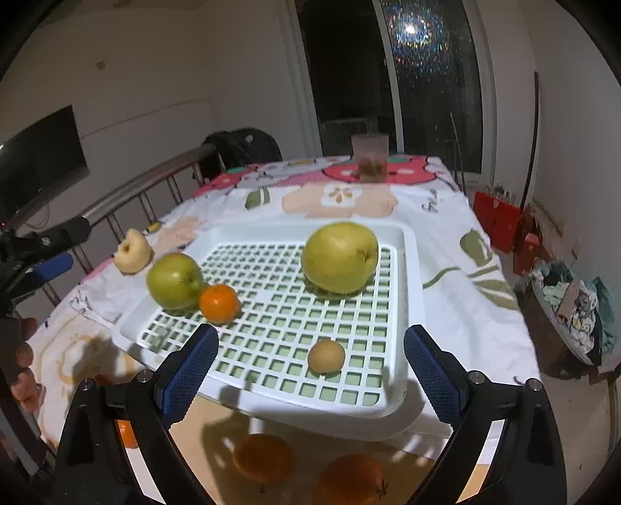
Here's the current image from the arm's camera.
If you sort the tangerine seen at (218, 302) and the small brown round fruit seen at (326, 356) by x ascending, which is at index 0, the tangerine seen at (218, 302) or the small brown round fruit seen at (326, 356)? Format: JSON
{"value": "the tangerine"}
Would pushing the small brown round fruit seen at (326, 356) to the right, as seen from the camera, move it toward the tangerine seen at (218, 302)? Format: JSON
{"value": "no"}
